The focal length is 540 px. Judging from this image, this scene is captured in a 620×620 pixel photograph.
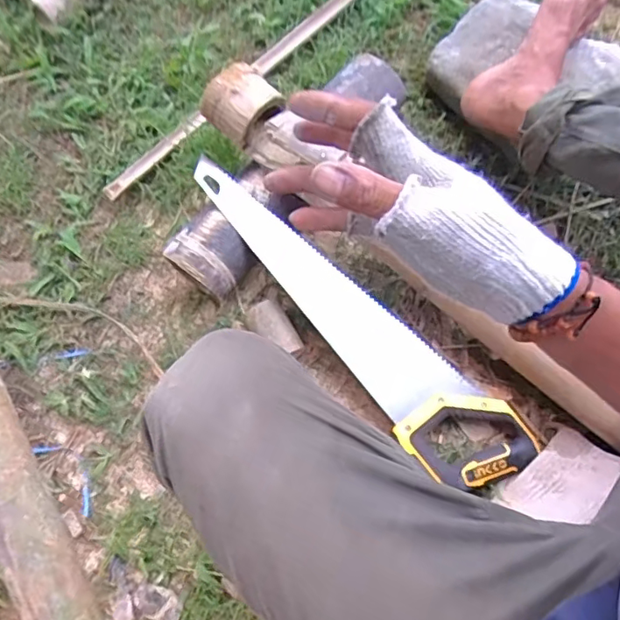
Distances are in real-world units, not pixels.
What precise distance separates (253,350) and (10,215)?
68.1cm

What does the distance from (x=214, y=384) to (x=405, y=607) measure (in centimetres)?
19.3

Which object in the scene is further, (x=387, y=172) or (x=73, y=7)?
(x=73, y=7)

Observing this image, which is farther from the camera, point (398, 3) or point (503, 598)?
point (398, 3)

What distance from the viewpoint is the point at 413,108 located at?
90.1cm

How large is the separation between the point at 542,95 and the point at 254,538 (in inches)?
25.41

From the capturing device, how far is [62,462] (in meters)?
0.748

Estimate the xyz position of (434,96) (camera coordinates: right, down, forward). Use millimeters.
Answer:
(209, -357, 907)

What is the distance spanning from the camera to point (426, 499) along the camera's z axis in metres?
0.397

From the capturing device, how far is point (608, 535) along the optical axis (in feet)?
1.375

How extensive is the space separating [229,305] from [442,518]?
0.481 meters

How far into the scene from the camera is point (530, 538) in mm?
416

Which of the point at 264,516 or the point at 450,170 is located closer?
the point at 450,170

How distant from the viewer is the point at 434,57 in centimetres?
85.1

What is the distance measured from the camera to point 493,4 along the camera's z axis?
2.744 ft

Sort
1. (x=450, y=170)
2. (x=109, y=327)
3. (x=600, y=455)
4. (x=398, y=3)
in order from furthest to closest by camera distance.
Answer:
(x=398, y=3) → (x=109, y=327) → (x=600, y=455) → (x=450, y=170)

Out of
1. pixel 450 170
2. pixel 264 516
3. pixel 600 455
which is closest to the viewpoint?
pixel 450 170

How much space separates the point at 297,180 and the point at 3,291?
0.616m

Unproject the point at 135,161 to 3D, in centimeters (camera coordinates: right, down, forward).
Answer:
(-28.0, -23.8, 86.9)

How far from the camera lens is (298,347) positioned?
73.1 cm

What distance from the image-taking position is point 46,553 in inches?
18.22

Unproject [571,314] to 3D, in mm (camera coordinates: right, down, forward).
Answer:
(149, 3, 308)
